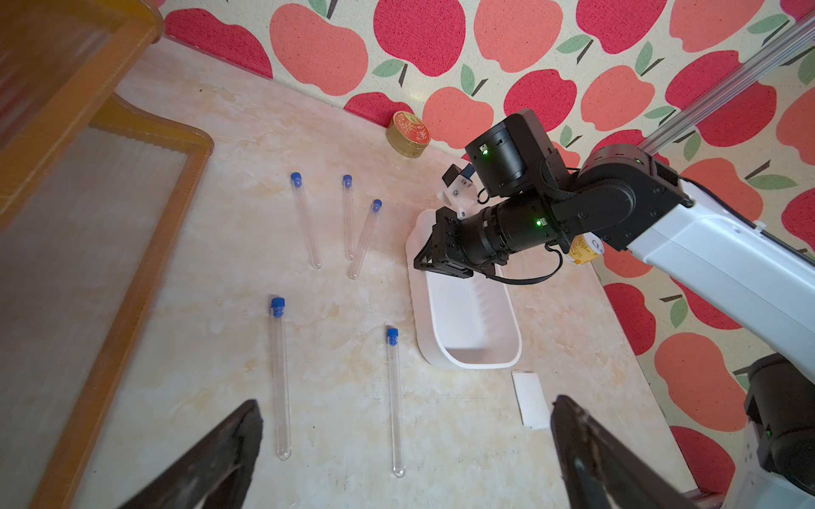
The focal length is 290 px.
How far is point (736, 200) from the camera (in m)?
0.632
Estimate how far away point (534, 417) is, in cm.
45.8
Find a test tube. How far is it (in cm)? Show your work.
Location: (301, 202)
Endpoints: (294, 173), (317, 269)
Apparent size = √((317 − 294)² + (269 − 173)²) = 99 px
Real size ≈ 15.7 cm
Depth = focal length × real size / apparent size = 290 × 15.7 / 99 = 46.0 cm
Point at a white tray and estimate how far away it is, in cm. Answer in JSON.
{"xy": [468, 334], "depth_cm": 47.1}
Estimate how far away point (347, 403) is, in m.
0.342
